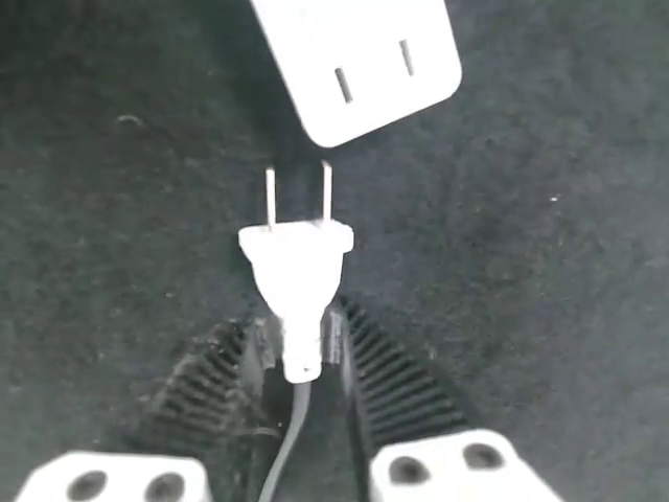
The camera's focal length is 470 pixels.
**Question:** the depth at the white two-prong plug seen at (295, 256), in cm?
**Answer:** Depth: 10.7 cm.

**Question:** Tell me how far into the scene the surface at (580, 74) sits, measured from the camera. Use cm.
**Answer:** It's about 10.7 cm away.

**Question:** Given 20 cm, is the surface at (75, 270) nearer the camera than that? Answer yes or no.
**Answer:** yes

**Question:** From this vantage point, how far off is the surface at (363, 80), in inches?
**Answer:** Approximately 3.4 in.

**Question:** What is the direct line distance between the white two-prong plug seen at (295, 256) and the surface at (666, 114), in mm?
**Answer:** 94 mm or so.

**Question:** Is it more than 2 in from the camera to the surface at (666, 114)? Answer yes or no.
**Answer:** yes

